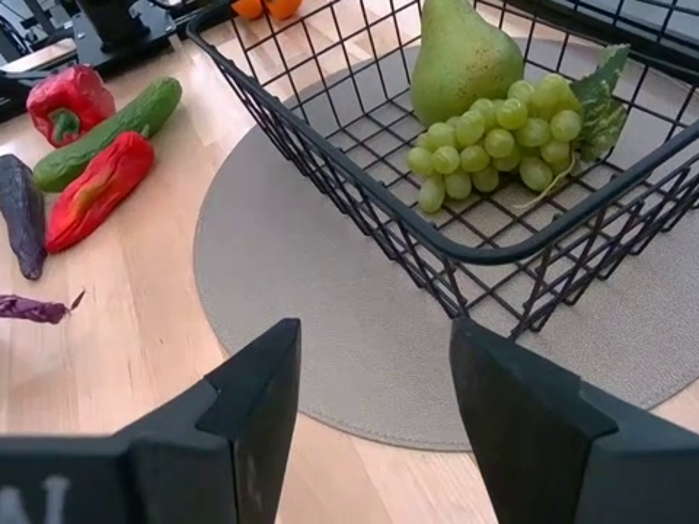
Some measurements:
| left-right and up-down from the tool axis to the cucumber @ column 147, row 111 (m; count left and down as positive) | 0.194, -0.036 |
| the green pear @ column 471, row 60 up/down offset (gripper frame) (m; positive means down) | -0.072 |
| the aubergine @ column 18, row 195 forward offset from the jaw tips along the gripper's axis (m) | 0.299 |
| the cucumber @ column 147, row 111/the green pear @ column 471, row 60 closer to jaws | green pear |
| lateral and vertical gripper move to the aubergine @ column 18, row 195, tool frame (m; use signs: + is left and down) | 0.289, 0.030 |
